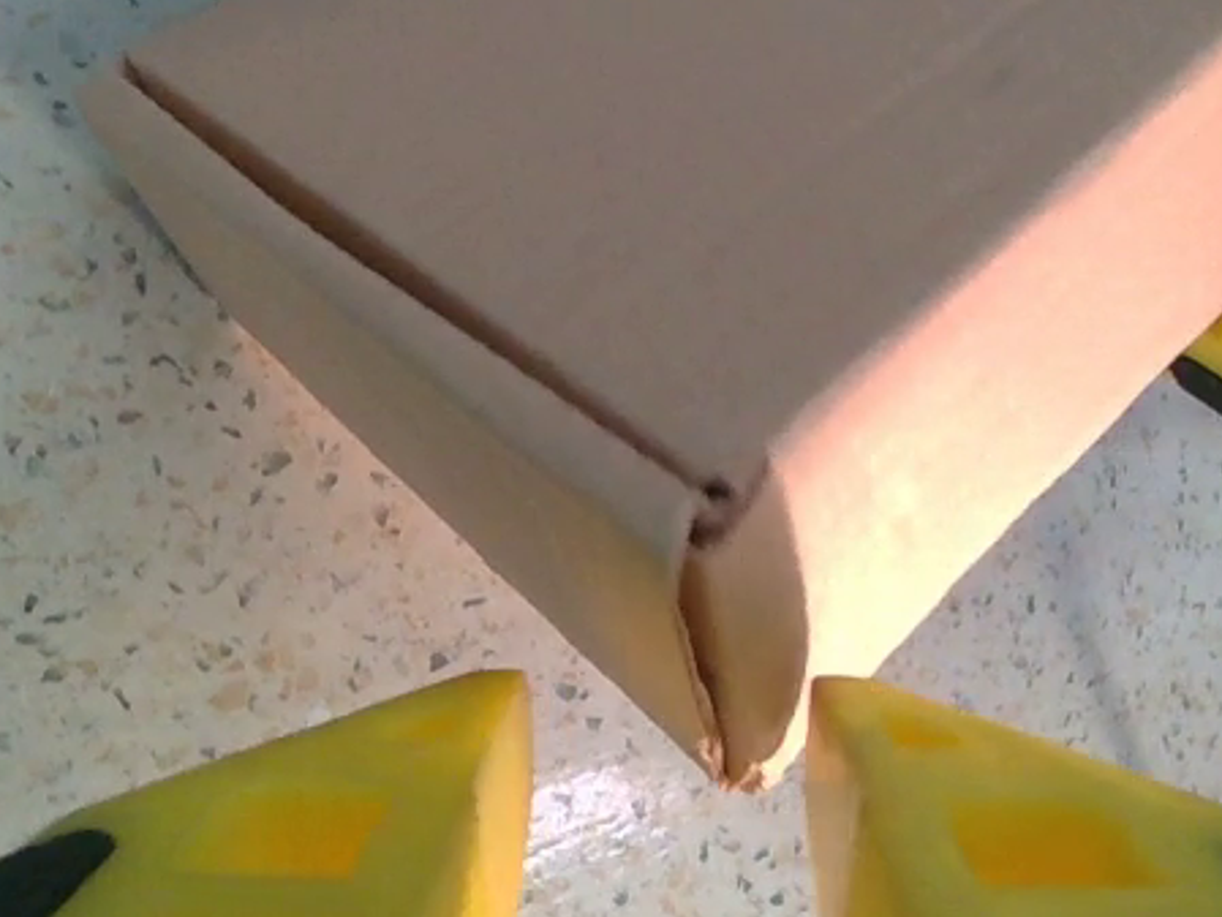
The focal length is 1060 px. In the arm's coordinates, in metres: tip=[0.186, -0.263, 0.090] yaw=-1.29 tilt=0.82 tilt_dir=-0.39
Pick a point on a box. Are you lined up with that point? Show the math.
Box: pixel (787, 156)
Spot straight below the gripper: (667, 733)
Error right in the image: about 0.009 m
Error up in the image: about 0.053 m
Image right, in the arm's axes = (cos(yaw), sin(yaw)) = (cos(-1.29), sin(-1.29)) = (0.277, -0.961)
Image up, in the arm's axes = (-sin(yaw), cos(yaw)) = (0.961, 0.277)
Move = error right * image right + error up * image up = 0.009 * (0.277, -0.961) + 0.053 * (0.961, 0.277) = (0.053, 0.006) m
Goal = tip + move = (0.186, -0.263) + (0.053, 0.006) = (0.239, -0.257) m
Length of the move = sqrt(0.053^2 + 0.006^2) = 0.053 m
Lined up (within 0.02 m)? 0.053 >= 0.02, so no
